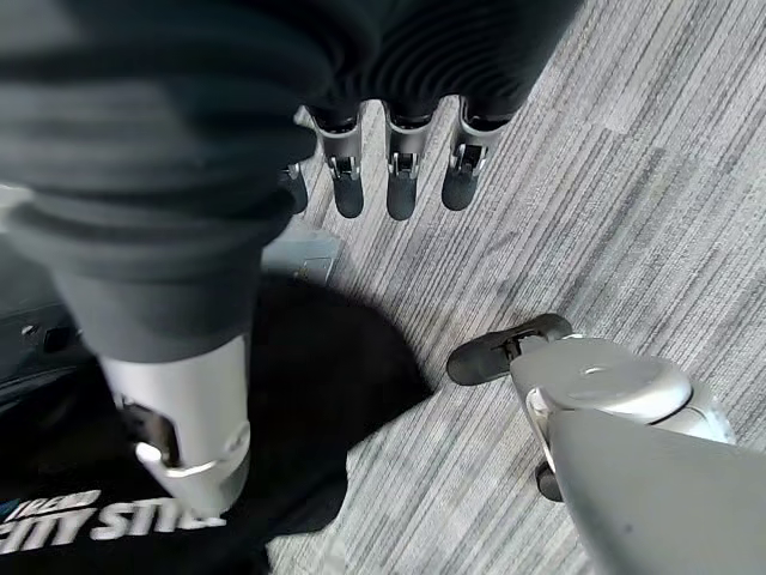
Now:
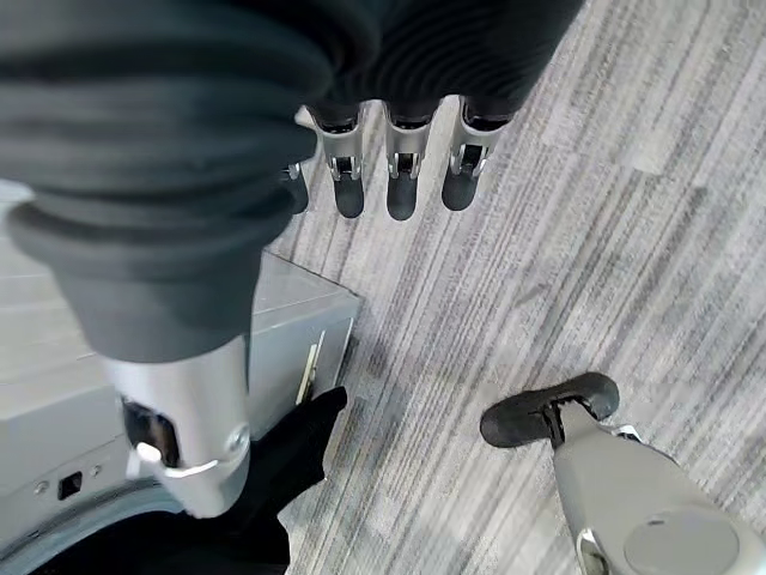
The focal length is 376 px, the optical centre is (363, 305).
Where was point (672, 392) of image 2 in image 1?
[619, 333]
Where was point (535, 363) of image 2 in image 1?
[501, 306]
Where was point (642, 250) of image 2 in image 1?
[604, 204]
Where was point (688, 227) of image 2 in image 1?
[646, 183]
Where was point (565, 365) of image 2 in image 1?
[527, 308]
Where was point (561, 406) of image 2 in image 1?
[521, 339]
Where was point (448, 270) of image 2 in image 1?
[427, 217]
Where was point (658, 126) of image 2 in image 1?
[628, 89]
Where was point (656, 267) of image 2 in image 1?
[615, 219]
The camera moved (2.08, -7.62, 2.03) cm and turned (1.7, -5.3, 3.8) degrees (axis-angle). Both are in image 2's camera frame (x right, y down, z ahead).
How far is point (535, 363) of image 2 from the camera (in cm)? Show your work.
Match in image 1: (501, 306)
Lens distortion: small
Without the rotation = (501, 306) rotated by (-1.7, 5.3, -3.8) degrees = (542, 307)
Parallax in y = 307 − 363 = -56 px
Pixels from centre = 307 − 305 = 2 px
Depth = (focal length × move down − pixels from centre × move ahead) ÷ parallax = (376 × (-7.62) − 2 × 2.03) ÷ (-56) = (-2865.12 − 4.06) ÷ (-56) = -2869.18 ÷ (-56) = 51.2 cm
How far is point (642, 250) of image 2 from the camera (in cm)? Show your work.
Match in image 1: (604, 204)
Lens distortion: small
Without the rotation = (604, 204) rotated by (-1.7, 5.3, -3.8) degrees = (646, 192)
Parallax in y = 192 − 250 = -58 px
Pixels from centre = 192 − 305 = -113 px
Depth = (focal length × move down − pixels from centre × move ahead) ÷ parallax = (376 × (-7.62) − (-113) × 2.03) ÷ (-58) = (-2865.12 − (-229.39)) ÷ (-58) = -2635.73 ÷ (-58) = 45.4 cm
